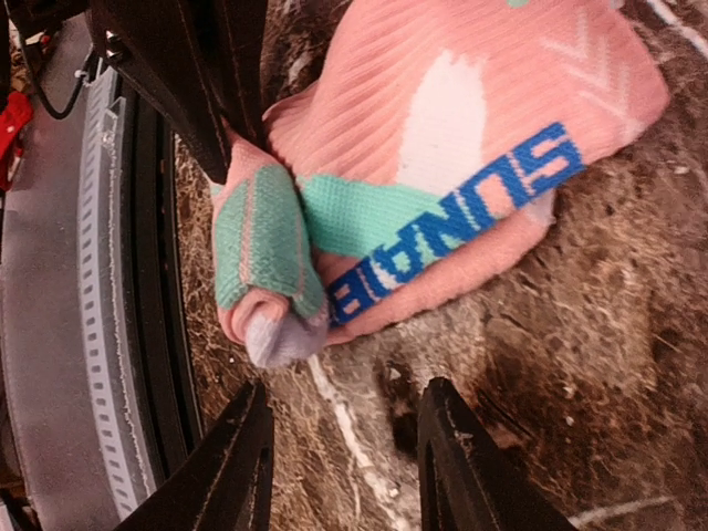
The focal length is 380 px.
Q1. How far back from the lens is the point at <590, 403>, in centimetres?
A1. 8.5 centimetres

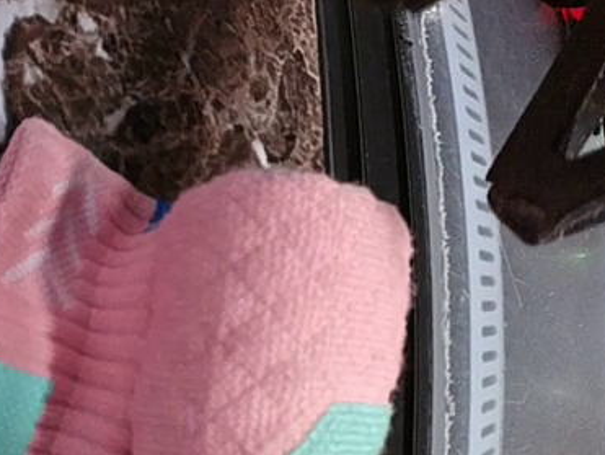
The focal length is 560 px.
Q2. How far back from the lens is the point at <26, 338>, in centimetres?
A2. 8.3 centimetres

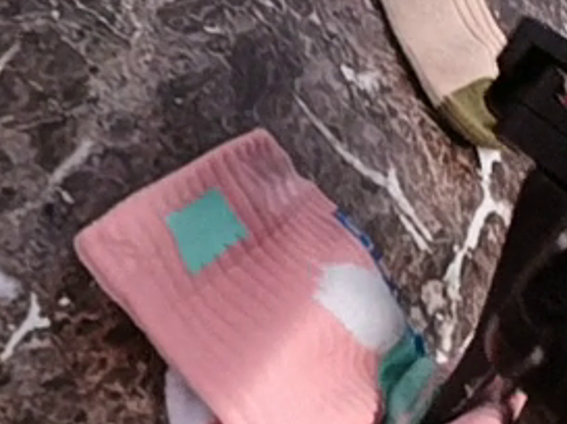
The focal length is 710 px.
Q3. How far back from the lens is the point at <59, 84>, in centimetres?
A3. 19.3 centimetres

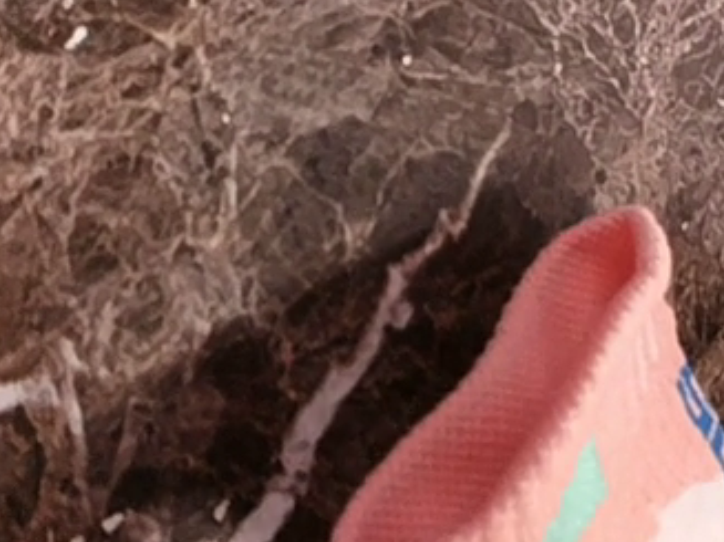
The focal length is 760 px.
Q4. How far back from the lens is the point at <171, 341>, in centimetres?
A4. 9.8 centimetres

